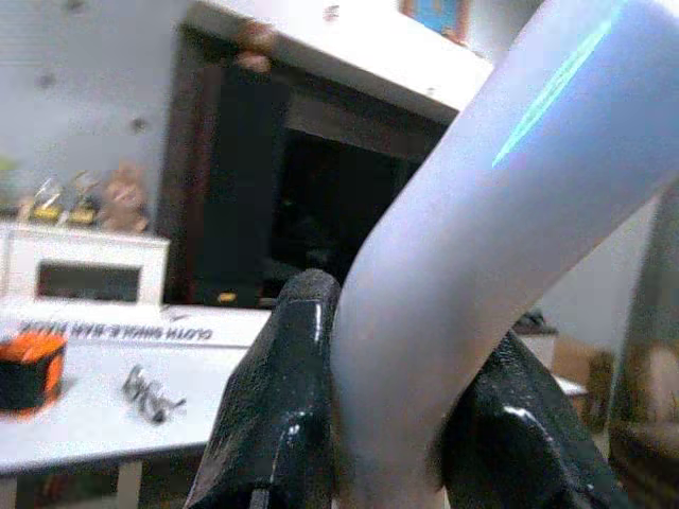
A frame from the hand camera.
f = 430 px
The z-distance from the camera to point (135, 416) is 63.0 centimetres.
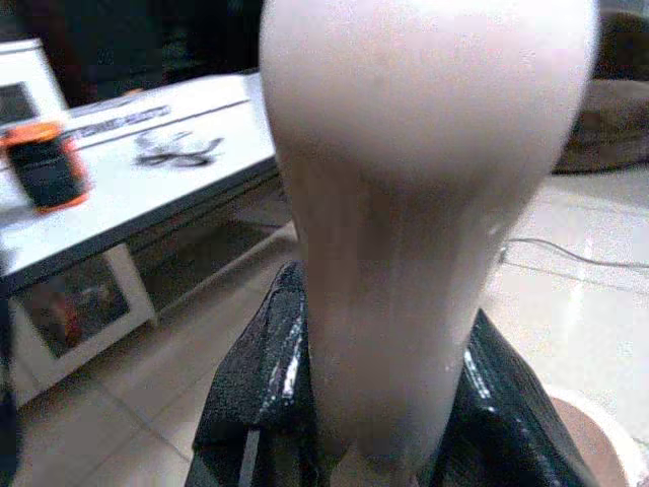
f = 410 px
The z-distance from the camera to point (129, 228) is 44.8 centimetres.
